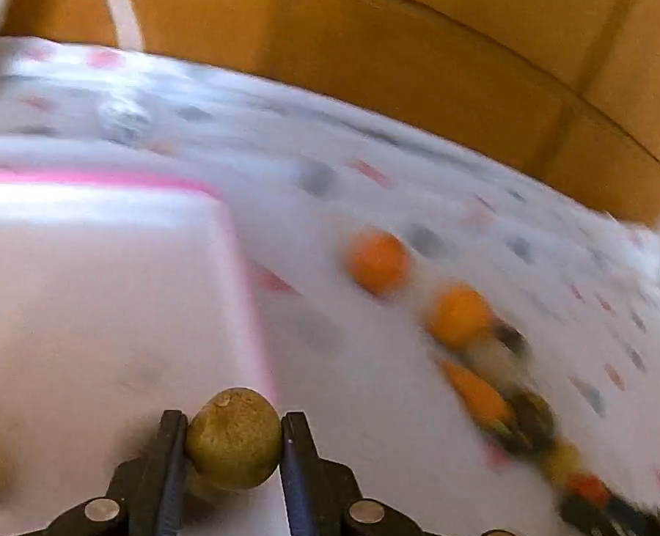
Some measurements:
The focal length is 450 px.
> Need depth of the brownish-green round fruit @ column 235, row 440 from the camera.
3.9 in
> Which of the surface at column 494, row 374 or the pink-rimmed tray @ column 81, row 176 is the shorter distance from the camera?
the pink-rimmed tray @ column 81, row 176
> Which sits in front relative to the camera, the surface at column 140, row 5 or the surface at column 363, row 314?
the surface at column 363, row 314
